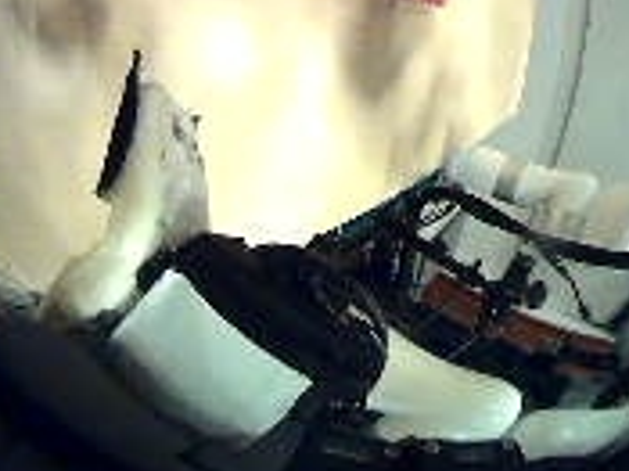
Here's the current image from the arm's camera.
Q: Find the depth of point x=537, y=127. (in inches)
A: 38.7 in.
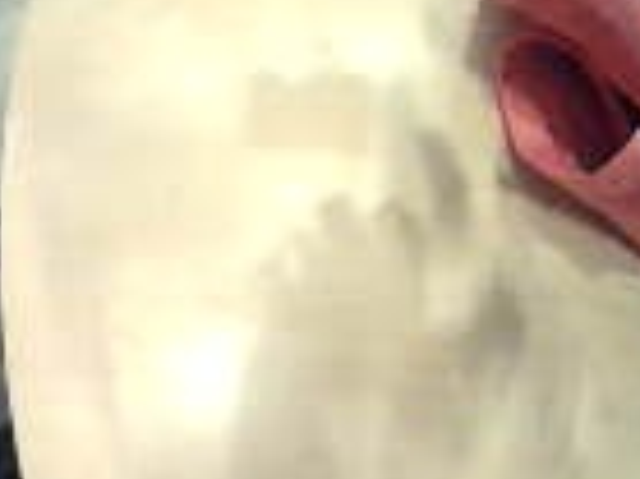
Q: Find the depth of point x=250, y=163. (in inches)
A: 7.5 in.
